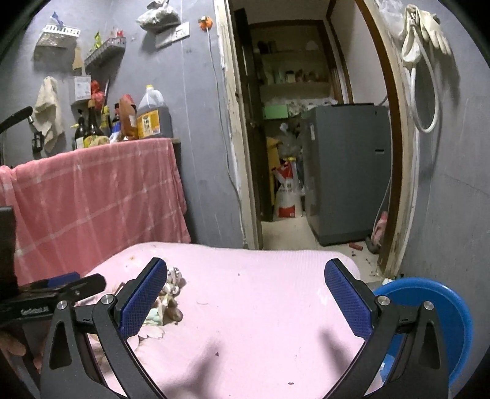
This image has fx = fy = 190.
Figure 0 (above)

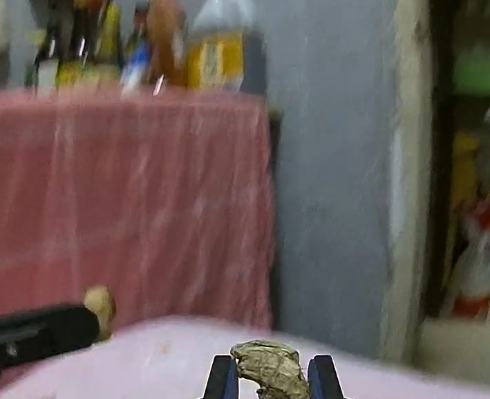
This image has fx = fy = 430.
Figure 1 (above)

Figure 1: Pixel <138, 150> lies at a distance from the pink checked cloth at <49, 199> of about 5 inches.
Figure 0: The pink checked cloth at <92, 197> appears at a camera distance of 12 inches.
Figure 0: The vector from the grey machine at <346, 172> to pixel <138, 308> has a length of 43 inches.
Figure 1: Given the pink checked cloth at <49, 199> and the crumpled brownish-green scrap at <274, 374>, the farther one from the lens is the pink checked cloth.
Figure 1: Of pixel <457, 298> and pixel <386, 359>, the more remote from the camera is pixel <457, 298>.
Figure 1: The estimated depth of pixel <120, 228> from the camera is 17 inches.
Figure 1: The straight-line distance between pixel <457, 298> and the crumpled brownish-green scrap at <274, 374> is 62 inches.
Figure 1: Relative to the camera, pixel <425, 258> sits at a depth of 29 inches.
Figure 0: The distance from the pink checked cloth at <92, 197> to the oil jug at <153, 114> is 16 inches.
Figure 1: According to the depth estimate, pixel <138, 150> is 18 inches from the camera.
